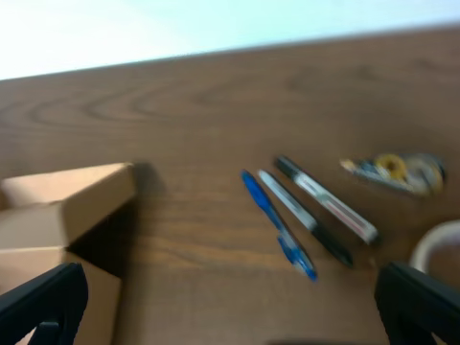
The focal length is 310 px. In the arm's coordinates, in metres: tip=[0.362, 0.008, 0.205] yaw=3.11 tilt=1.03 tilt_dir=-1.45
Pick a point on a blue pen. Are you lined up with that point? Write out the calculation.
Blue pen: pixel (294, 254)
Spot straight below the gripper: (287, 344)
Offset right in the image ≈ 0.015 m
Offset up in the image ≈ 0.076 m
Image right, in the arm's axes = (cos(yaw), sin(yaw)) = (cos(3.11), sin(3.11)) = (-1.000, 0.032)
Image up, in the arm's axes = (-sin(yaw), cos(yaw)) = (-0.032, -1.000)
Move = offset right * image right + offset up * image up = 0.015 * (-1.000, 0.032) + 0.076 * (-0.032, -1.000) = (-0.017, -0.076) m
Target = tip + move = (0.362, 0.008) + (-0.017, -0.076) = (0.345, -0.068) m
Length of the move = sqrt((-0.017)^2 + (-0.076)^2) = 0.078 m
Lined up (within 0.02 m)? 0.078 >= 0.02, so no
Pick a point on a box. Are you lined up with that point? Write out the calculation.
Box: pixel (7, 248)
Spot straight below the gripper: (287, 344)
Offset right in the image ≈ -0.228 m
Offset up in the image ≈ 0.067 m
Image right, in the arm's axes = (cos(yaw), sin(yaw)) = (cos(3.11), sin(3.11)) = (-1.000, 0.032)
Image up, in the arm's axes = (-sin(yaw), cos(yaw)) = (-0.032, -1.000)
Move = offset right * image right + offset up * image up = -0.228 * (-1.000, 0.032) + 0.067 * (-0.032, -1.000) = (0.226, -0.074) m
Target = tip + move = (0.362, 0.008) + (0.226, -0.074) = (0.588, -0.066) m
Length of the move = sqrt(0.226^2 + (-0.074)^2) = 0.238 m
Lined up (within 0.02 m)? 0.238 >= 0.02, so no
